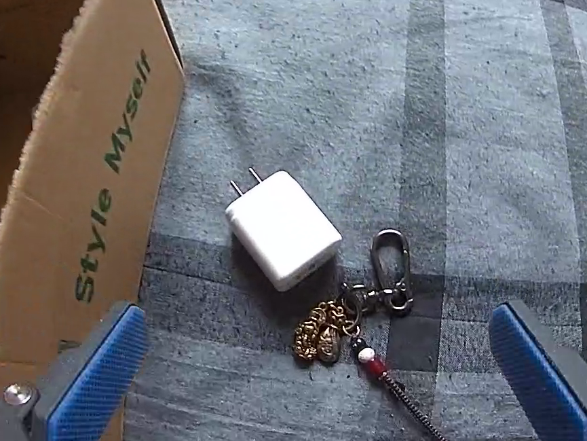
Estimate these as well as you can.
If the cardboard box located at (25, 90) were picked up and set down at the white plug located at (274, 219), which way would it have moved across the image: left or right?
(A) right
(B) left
(A)
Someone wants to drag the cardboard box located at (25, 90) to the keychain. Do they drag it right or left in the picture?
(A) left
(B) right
(B)
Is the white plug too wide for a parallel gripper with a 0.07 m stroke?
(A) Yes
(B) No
(B)
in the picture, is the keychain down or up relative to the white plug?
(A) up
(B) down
(B)
